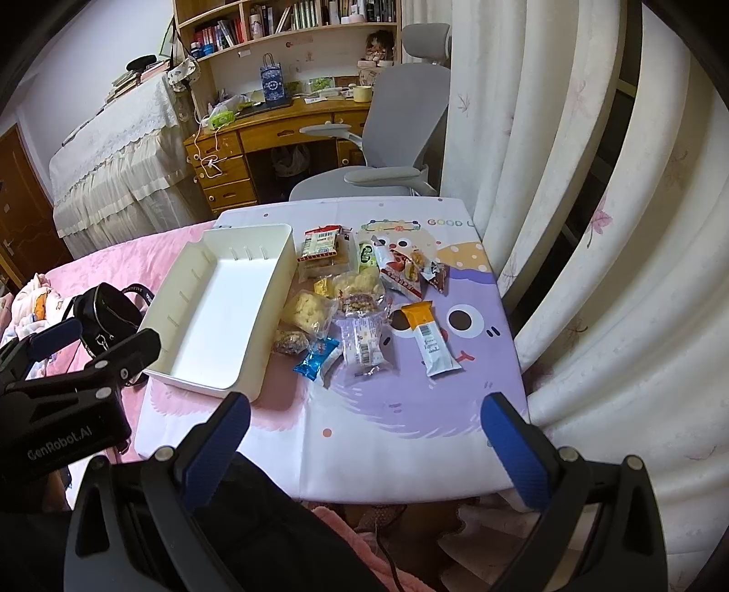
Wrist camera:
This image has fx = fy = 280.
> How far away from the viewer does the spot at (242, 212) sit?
Approximately 67.9 centimetres.
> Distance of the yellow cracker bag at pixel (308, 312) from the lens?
About 43.4 centimetres from the camera.
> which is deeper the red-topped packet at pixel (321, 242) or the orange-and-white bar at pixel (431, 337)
Farther: the red-topped packet
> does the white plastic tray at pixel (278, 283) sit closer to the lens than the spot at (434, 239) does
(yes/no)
Yes.
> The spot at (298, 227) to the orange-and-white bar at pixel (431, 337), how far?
I get 40.2 centimetres.
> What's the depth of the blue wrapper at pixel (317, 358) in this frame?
About 40.3 centimetres from the camera.
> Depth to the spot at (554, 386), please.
Looks like 30.3 centimetres.
